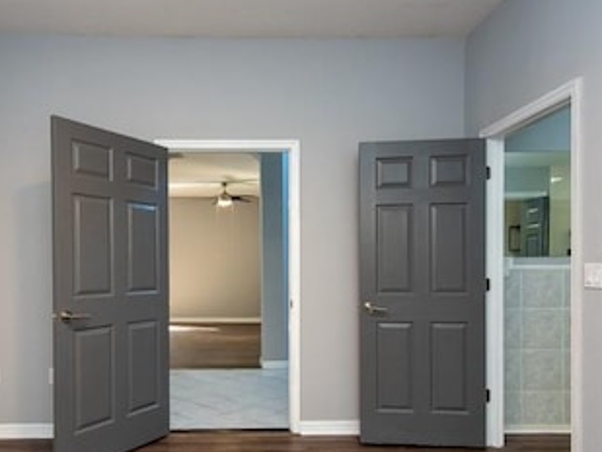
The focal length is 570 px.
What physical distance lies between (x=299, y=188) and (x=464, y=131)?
1239 mm

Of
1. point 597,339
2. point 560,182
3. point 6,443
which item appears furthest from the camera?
point 560,182

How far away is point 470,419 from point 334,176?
73.8 inches

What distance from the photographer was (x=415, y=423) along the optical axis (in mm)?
3786

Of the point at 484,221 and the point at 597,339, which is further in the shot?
the point at 484,221

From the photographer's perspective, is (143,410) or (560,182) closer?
(143,410)

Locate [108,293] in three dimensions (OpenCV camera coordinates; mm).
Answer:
(-1202, 420, 3403)

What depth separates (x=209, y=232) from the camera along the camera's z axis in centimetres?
1239

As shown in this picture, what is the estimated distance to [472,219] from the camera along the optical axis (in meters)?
3.86

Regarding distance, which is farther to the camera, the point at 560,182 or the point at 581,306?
the point at 560,182

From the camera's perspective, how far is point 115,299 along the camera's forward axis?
3.45 meters

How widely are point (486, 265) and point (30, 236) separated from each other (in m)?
3.07

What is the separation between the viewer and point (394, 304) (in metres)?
3.85

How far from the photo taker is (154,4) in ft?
11.6

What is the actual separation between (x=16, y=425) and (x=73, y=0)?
280 centimetres

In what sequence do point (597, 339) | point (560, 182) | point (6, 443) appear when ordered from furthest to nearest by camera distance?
point (560, 182), point (6, 443), point (597, 339)

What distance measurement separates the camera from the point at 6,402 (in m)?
3.68

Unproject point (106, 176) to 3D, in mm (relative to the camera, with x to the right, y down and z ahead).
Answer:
(-1204, -300, 3422)

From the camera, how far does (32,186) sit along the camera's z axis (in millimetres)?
3799

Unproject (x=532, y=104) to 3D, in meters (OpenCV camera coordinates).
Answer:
(1.24, -0.65, 3.33)

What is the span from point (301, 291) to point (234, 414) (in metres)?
1.25

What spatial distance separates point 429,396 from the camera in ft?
12.5

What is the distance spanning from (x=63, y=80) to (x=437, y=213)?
2.70 meters
